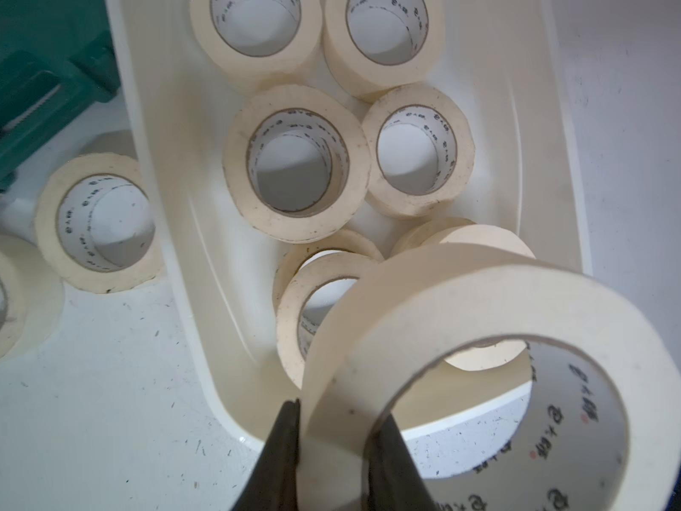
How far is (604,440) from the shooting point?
90 mm

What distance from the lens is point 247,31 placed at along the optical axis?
0.283 metres

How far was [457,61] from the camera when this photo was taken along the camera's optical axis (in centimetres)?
30.6

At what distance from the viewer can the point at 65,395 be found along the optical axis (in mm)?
274

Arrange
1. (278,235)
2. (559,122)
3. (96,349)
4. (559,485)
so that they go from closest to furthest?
1. (559,485)
2. (278,235)
3. (559,122)
4. (96,349)

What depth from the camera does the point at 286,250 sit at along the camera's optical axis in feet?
0.963

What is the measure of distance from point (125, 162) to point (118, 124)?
0.062 meters

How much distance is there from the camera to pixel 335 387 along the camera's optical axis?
0.072 meters

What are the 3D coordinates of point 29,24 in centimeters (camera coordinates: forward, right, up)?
(21.8, -24.4, 17.0)

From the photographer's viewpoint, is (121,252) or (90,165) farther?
(121,252)

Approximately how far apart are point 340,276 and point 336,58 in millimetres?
191

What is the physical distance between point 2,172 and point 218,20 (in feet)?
0.749

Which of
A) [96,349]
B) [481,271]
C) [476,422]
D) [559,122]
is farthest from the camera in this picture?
[476,422]

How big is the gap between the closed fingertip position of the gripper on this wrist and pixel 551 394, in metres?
0.083

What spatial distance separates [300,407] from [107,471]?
333 mm

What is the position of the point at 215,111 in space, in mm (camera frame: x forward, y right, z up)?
(283, -126, 135)

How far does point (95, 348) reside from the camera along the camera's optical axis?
0.276m

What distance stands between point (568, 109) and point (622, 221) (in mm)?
179

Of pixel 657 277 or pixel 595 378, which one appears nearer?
pixel 595 378

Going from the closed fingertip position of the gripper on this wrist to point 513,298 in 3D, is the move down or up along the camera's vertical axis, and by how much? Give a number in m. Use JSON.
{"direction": "up", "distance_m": 0.040}

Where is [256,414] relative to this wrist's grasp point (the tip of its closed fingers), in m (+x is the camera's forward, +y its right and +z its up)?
(0.131, -0.065, -0.069)

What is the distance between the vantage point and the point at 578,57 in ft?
1.074

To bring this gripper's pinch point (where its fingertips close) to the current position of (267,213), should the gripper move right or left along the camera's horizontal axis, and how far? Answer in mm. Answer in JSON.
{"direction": "left", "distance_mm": 56}

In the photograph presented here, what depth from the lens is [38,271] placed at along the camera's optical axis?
25.3cm

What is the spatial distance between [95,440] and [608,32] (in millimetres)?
689

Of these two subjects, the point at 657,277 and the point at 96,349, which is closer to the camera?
the point at 96,349

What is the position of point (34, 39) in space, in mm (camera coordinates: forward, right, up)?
(219, -241, 159)
